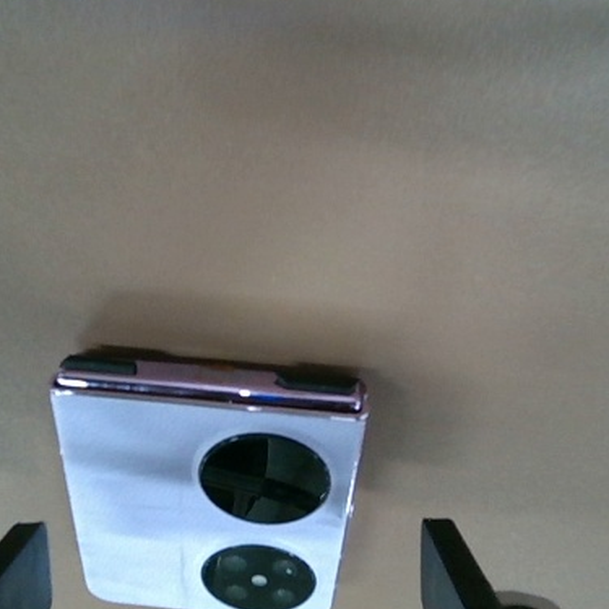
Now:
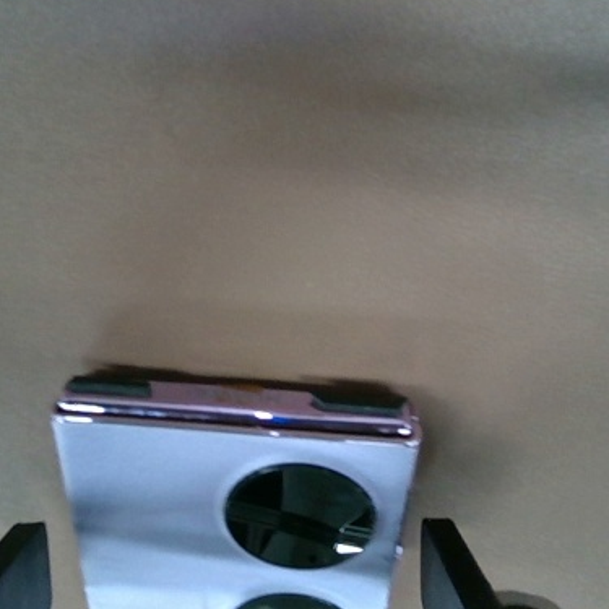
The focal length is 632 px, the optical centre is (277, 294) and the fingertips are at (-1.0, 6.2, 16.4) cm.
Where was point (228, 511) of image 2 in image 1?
[202, 474]
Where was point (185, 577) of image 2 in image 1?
[165, 530]
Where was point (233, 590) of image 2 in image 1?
[206, 542]
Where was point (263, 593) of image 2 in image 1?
[233, 544]
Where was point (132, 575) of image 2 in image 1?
[118, 528]
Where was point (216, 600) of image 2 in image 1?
[192, 550]
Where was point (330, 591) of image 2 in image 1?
[291, 543]
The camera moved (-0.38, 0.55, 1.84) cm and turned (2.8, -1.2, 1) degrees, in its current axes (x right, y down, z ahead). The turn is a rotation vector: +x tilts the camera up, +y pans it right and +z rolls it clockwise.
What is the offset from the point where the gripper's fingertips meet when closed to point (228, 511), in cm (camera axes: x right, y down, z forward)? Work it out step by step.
In image 1: (202, 474)
Lens distortion: small
Without the rotation = (202, 474) rotated by (-2.8, 1.2, -1) degrees = (218, 509)
Disparity in x = 218 - 228 = -10 px
Pixels from centre = 218 - 277 = -59 px
Depth = (focal length * move right - pixels from centre * move ahead) / disparity = (632 * (-0.38) - (-59) * 1.84) / (-10) = (-240.16 - (-108.56)) / (-10) = -131.6 / (-10) = 13.2 cm
Right of the camera = (x - centre x) * depth / focal length = (228 - 277) * 13.2 / 632 = -1.0 cm
Down from the camera = (y - centre y) * depth / focal length = (511 - 294) * 13.2 / 632 = 4.5 cm
From the fingertips = (right, down, depth) - fingertips = (-1.0, 4.5, 13.2) - (-1.0, 6.2, 16.4) = (0.0, -1.7, -3.2) cm
Is that point where the fingertips would close? no
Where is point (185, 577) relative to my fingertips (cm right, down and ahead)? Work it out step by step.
In image 1: (165, 530)
Lens distortion: small
Without the rotation = (165, 530) rotated by (-2.8, 1.2, -1) degrees = (181, 567)
Disparity in y = 567 - 577 = -10 px
Pixels from centre = 567 - 294 = 273 px
Depth = (focal length * move down - pixels from centre * move ahead) / disparity = (632 * 0.55 - 273 * 1.84) / (-10) = (347.6 - 502.32) / (-10) = -154.72 / (-10) = 15.5 cm
Right of the camera = (x - centre x) * depth / focal length = (185 - 277) * 15.5 / 632 = -2.3 cm
Down from the camera = (y - centre y) * depth / focal length = (577 - 294) * 15.5 / 632 = 6.9 cm
From the fingertips = (right, down, depth) - fingertips = (-2.3, 6.9, 15.5) - (-1.0, 6.2, 16.4) = (-1.3, 0.7, -0.9) cm
Is that point where the fingertips would close? yes
